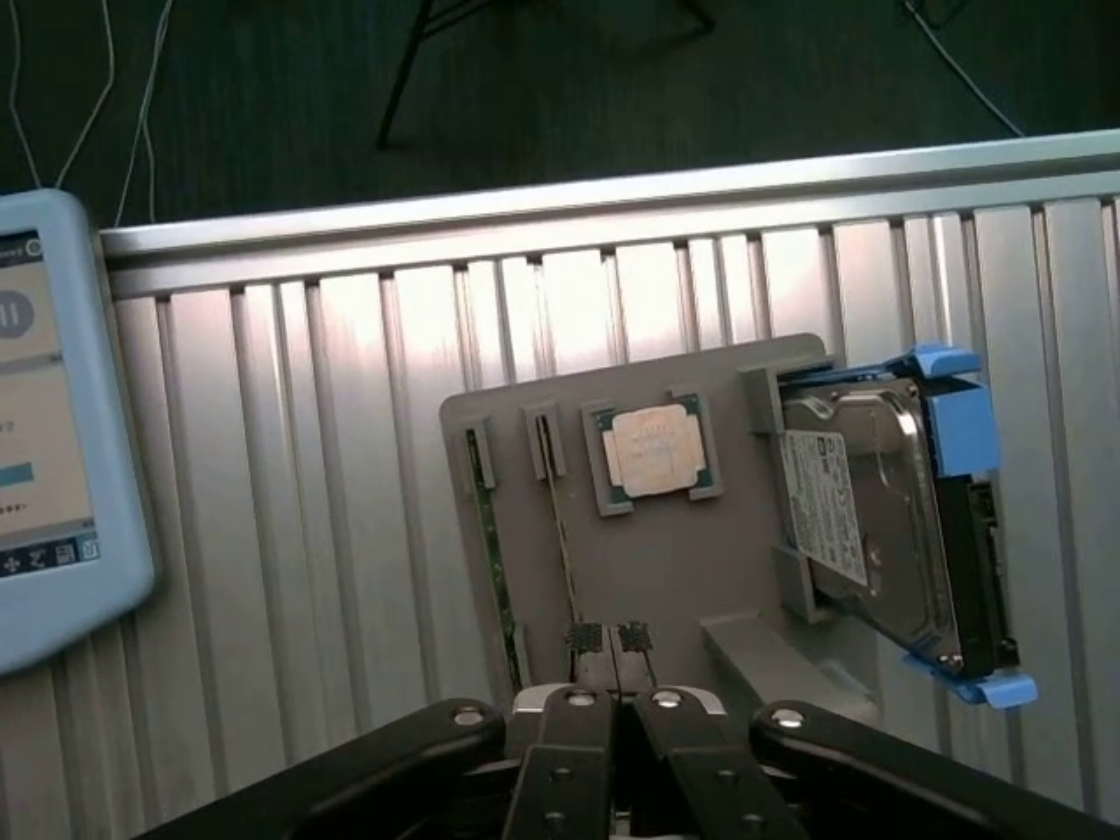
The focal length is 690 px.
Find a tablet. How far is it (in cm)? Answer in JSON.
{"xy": [44, 440], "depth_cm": 33.4}
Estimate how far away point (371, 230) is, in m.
0.367
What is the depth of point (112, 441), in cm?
33.4
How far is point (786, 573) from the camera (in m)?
0.350
